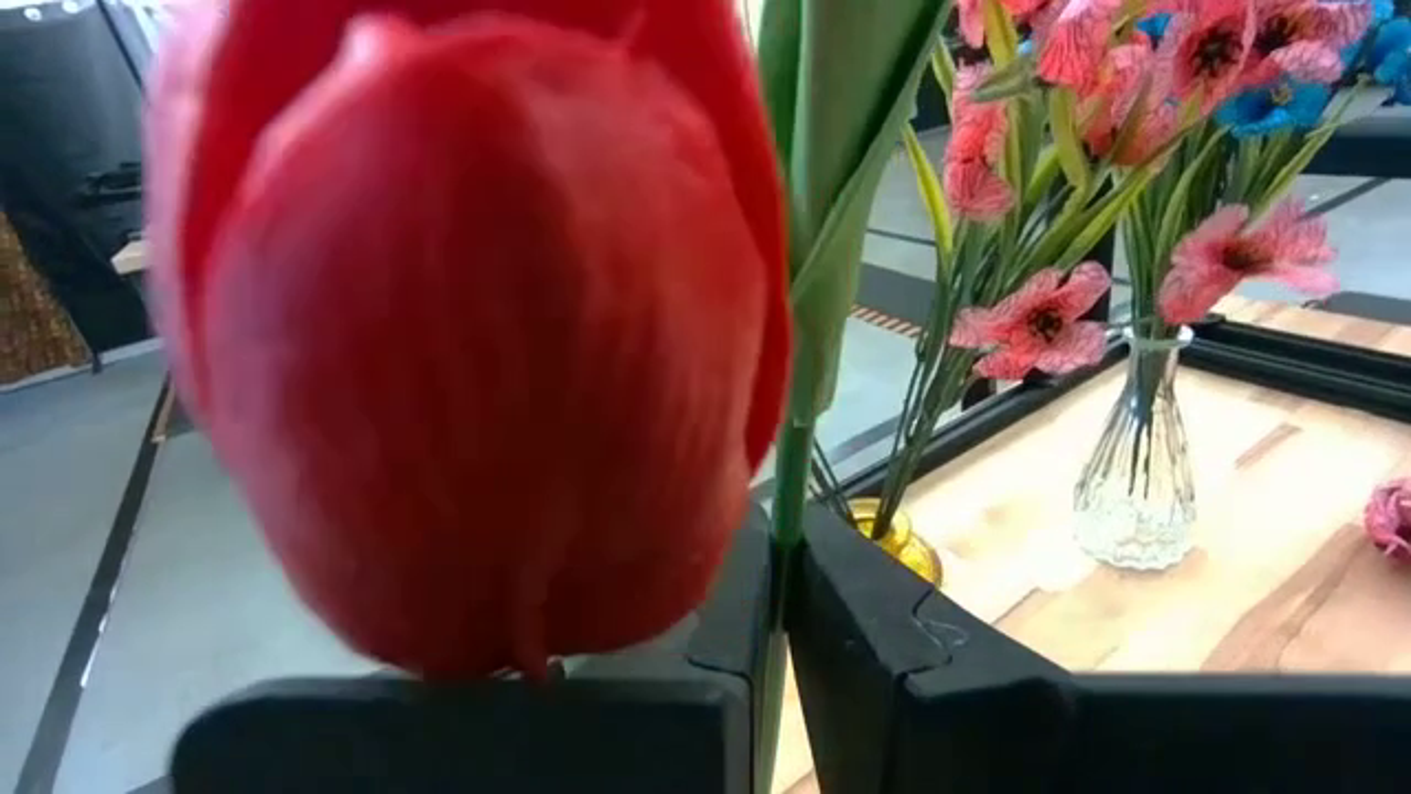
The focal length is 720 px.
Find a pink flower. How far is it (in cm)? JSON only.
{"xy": [1037, 331], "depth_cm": 16.8}
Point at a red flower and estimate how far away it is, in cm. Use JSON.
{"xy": [413, 451], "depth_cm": 4.9}
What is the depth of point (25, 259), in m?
3.255
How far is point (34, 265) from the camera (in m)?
3.281
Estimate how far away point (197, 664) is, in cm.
168.1
